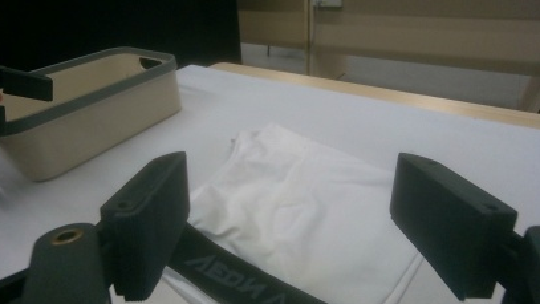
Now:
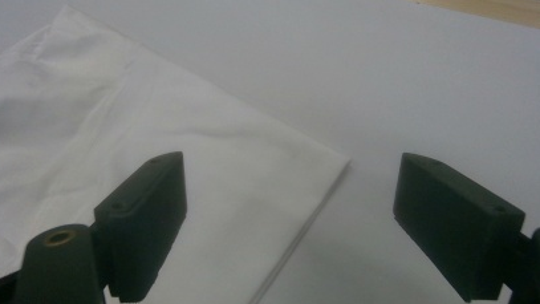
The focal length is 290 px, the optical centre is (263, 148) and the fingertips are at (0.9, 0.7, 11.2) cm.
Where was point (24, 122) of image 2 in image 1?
[255, 173]
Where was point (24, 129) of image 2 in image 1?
[256, 177]
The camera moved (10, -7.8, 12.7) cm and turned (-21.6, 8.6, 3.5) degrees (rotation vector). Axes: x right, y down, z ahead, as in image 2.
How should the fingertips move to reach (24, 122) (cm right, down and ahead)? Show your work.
In image 1: (255, 173)
Lens distortion: small
With the camera's turn undone = (255, 173) rotated by (21.6, -8.6, -3.5) degrees = (207, 62)
Parallax in x = 207 − 24 = 183 px
Pixels from centre = 207 − 263 = -56 px
Depth = (focal length × move right − pixels from centre × move ahead) ÷ parallax = (290 × 10 − (-56) × 12.7) ÷ 183 = (2900 − (-711.2)) ÷ 183 = 3611.2 ÷ 183 = 19.7 cm
Right of the camera ≈ -16.5 cm
Down from the camera ≈ -1.8 cm
From the fingertips = (right, down, depth) − fingertips = (-16.5, -1.8, 19.7) − (0.9, 0.7, 11.2) = (-17.4, -2.5, 8.5) cm
Between the fingers? no
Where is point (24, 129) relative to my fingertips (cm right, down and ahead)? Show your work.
In image 1: (256, 177)
Lens distortion: small
With the camera's turn undone = (256, 177) rotated by (21.6, -8.6, -3.5) degrees = (209, 67)
Parallax in x = 209 − 24 = 185 px
Pixels from centre = 209 − 263 = -54 px
Depth = (focal length × move right − pixels from centre × move ahead) ÷ parallax = (290 × 10 − (-54) × 12.7) ÷ 185 = (2900 − (-685.8)) ÷ 185 = 3585.8 ÷ 185 = 19.4 cm
Right of the camera ≈ -16.2 cm
Down from the camera ≈ -1.3 cm
From the fingertips = (right, down, depth) − fingertips = (-16.2, -1.3, 19.4) − (0.9, 0.7, 11.2) = (-17.1, -2.0, 8.2) cm
Between the fingers? no
